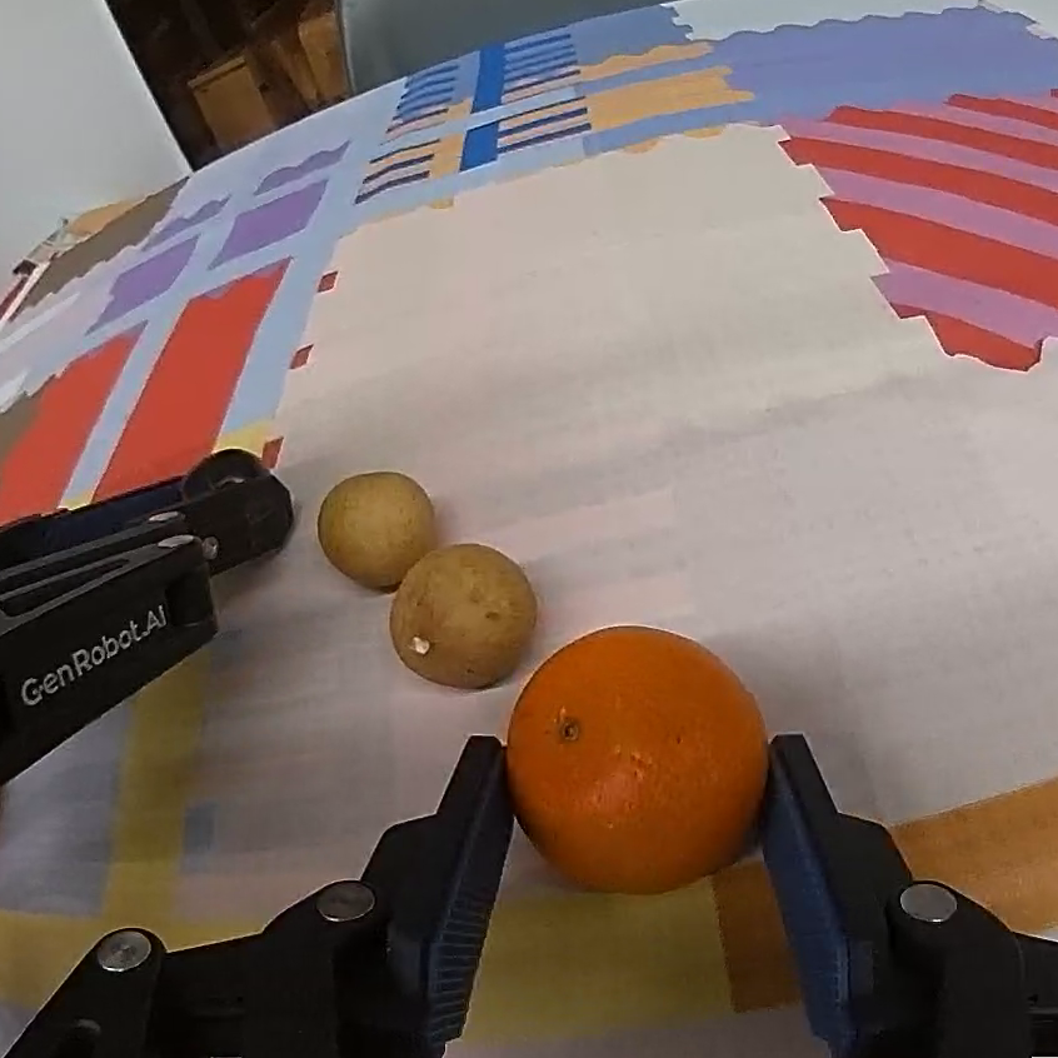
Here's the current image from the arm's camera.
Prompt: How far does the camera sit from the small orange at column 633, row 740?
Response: 0.100 m, roughly.

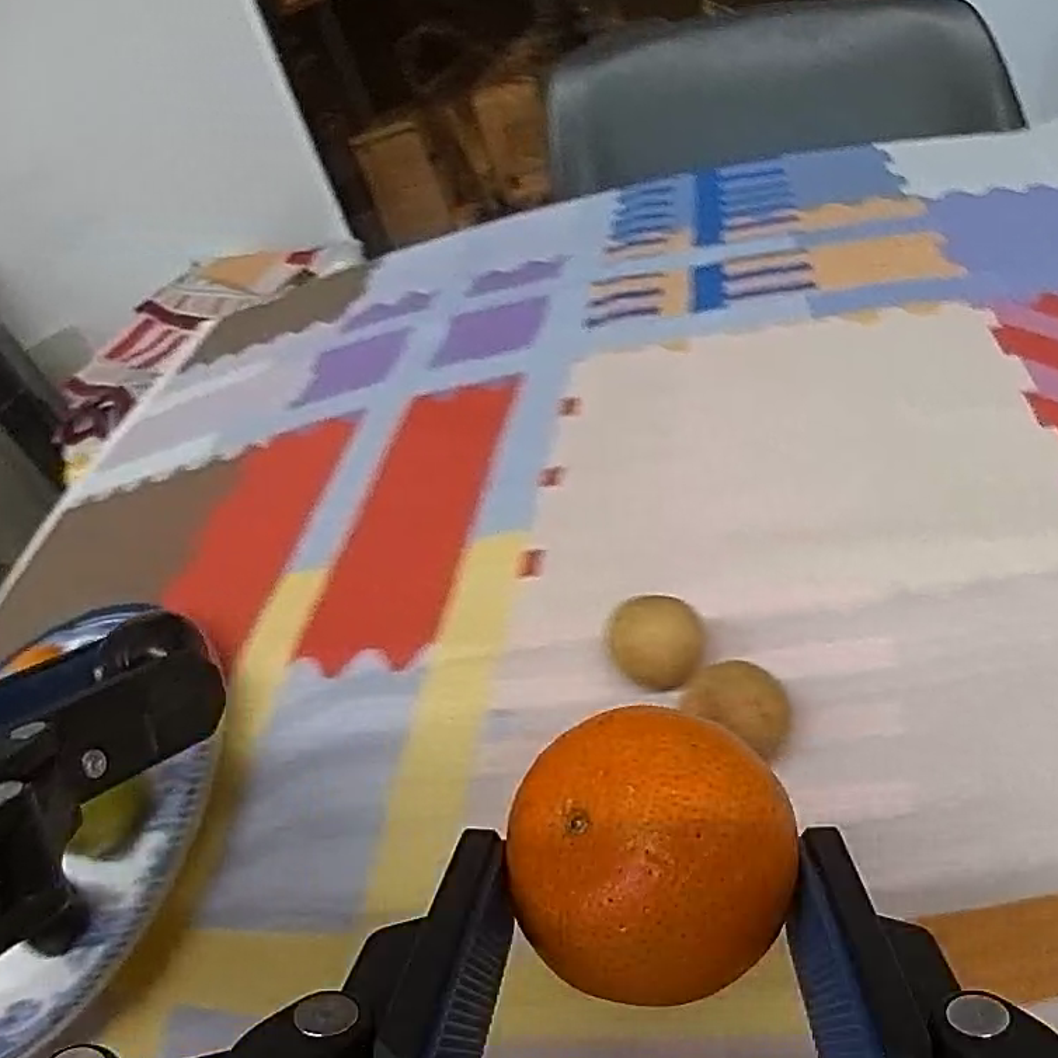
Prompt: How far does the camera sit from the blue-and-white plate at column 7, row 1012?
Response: 0.199 m, roughly.

